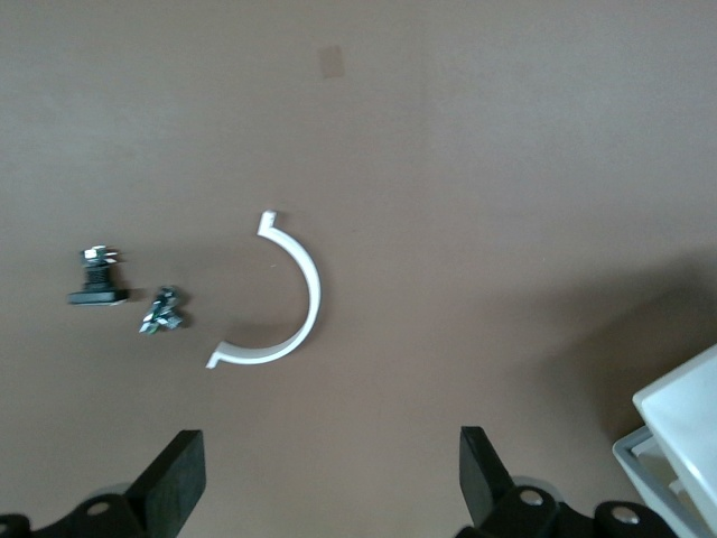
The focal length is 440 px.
Q: Estimate how far from the lens pixel x=145, y=323 is. I need it in centimeters.
A: 50.0 cm
Q: Can you see whether pixel x=527, y=421 or pixel x=587, y=164 is farther from the camera?
A: Pixel x=527, y=421
Q: Tell me how far into the scene pixel x=303, y=191 sits, measured from the camera. I need it in centimeters.
A: 47.5 cm
Q: Distance, pixel x=303, y=191 to pixel x=92, y=267, in centimeters?
A: 25.2 cm
Q: How far from the camera would you say pixel x=401, y=350 is, in centimeters?
A: 52.0 cm
